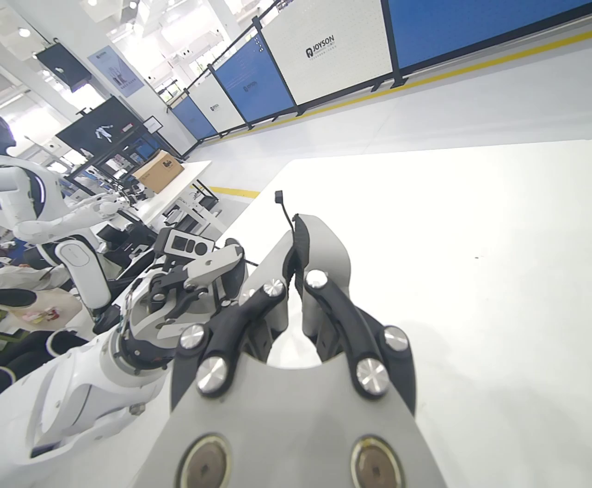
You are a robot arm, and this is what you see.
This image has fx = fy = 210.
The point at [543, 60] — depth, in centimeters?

Maybe 133.1 cm.

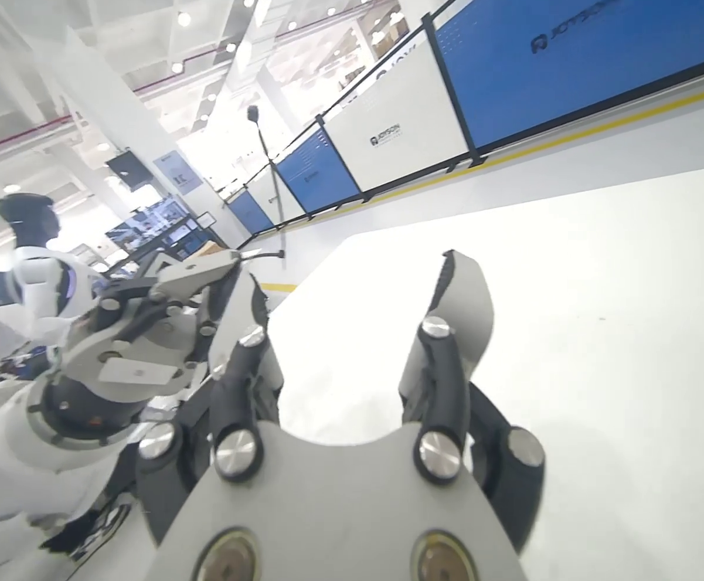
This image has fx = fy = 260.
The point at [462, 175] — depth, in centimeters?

Maybe 218.7 cm.

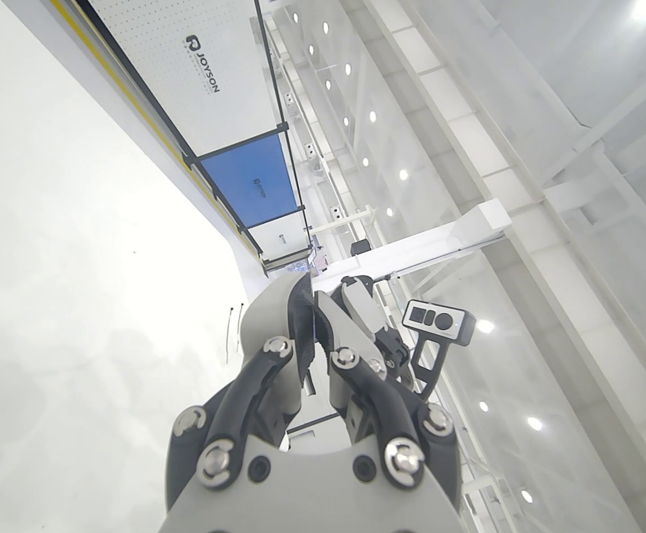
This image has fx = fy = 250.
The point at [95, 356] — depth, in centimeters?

Maybe 19.2 cm.

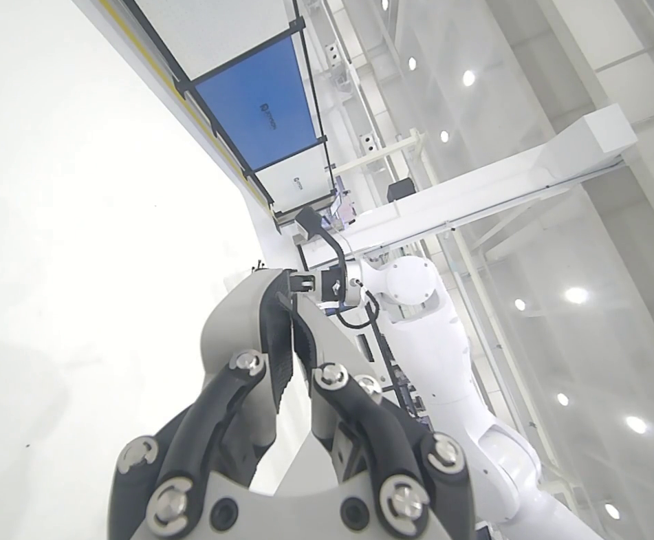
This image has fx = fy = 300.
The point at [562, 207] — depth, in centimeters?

Maybe 346.7 cm.

